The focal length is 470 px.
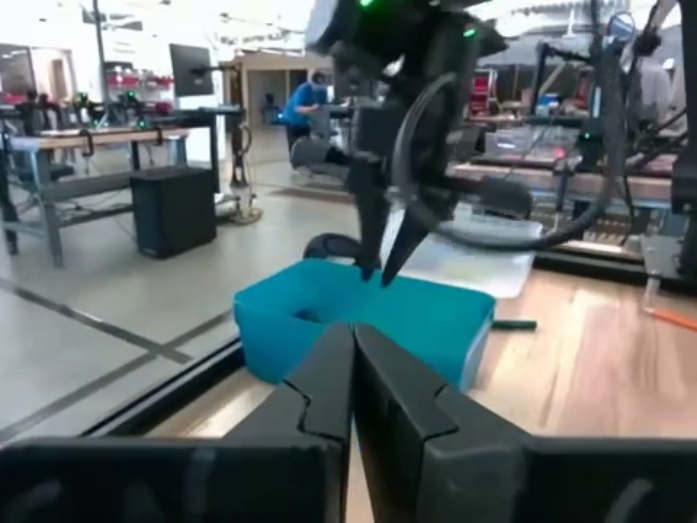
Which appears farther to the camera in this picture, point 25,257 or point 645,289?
point 25,257

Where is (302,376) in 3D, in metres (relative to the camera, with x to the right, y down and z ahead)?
(-0.007, 0.019, 0.075)

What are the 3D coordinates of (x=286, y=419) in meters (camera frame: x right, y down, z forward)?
(-0.008, 0.021, 0.062)

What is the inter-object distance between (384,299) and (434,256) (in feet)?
0.58

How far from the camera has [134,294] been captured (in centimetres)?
268.7

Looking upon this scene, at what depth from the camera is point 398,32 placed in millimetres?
322

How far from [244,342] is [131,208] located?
341.6 centimetres

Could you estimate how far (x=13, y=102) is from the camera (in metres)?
3.05

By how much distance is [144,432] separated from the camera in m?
0.31

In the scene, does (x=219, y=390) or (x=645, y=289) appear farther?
(x=645, y=289)

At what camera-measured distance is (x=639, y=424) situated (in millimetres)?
345

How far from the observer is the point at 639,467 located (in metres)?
0.04

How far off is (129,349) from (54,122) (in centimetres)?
212.0

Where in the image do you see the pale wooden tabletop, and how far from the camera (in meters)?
[632,369], 0.416 meters

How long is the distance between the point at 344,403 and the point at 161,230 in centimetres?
335.9

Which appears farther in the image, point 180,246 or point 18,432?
point 180,246

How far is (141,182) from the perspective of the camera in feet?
10.34

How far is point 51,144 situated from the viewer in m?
2.86

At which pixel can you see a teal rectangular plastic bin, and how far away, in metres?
(426, 331), 0.426 metres
